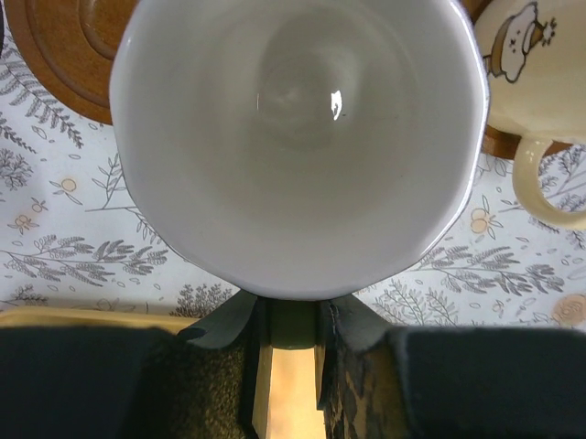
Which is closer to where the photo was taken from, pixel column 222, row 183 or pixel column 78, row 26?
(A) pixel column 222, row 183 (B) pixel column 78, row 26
(A)
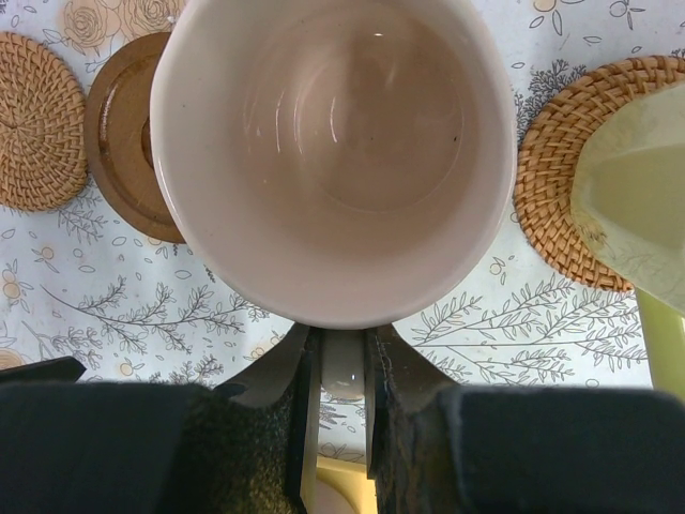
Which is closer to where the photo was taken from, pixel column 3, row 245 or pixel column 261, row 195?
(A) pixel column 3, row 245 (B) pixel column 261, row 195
(B)
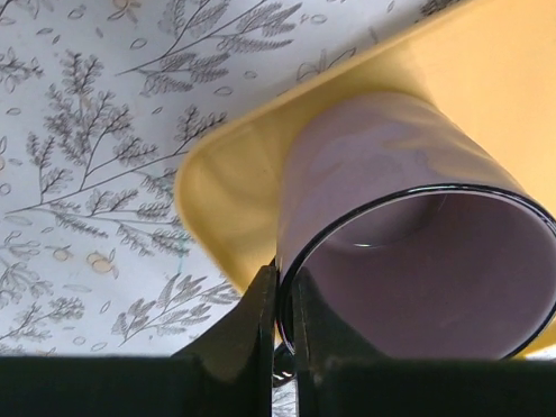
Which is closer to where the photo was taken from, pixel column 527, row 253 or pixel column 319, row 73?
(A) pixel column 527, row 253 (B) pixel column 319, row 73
(A)
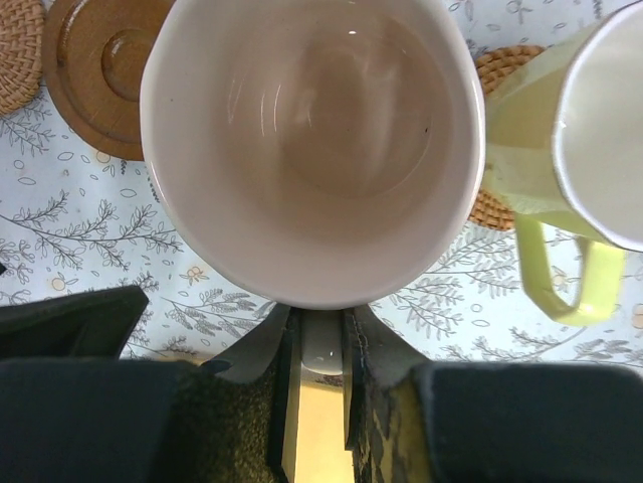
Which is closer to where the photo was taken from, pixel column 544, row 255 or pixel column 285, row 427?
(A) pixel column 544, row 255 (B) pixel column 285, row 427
(B)
